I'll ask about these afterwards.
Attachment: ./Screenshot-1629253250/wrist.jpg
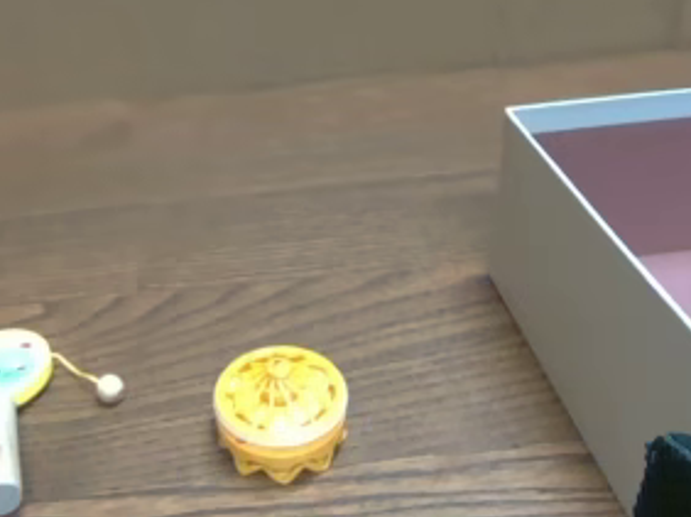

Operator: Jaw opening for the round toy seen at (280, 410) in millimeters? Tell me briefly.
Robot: About 49 millimetres, judging by the image.
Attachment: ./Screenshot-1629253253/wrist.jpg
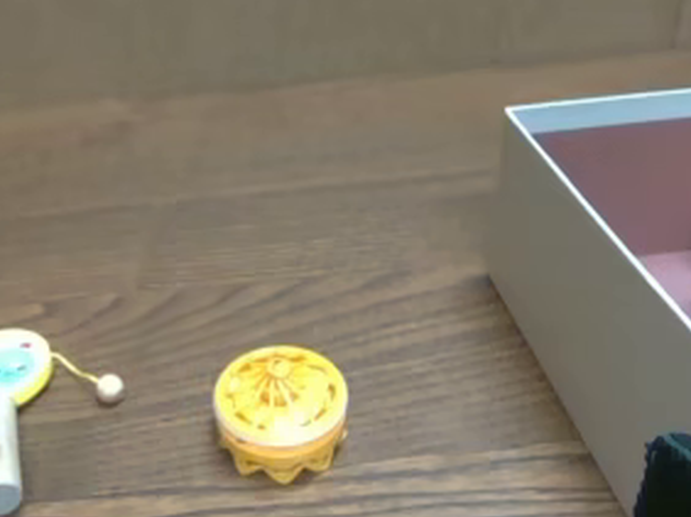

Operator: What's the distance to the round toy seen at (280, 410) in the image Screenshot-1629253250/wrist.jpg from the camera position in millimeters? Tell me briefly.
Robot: Roughly 298 millimetres from the viewpoint.
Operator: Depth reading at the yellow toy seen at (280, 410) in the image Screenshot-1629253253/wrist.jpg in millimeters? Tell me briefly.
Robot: 299 millimetres from the camera.
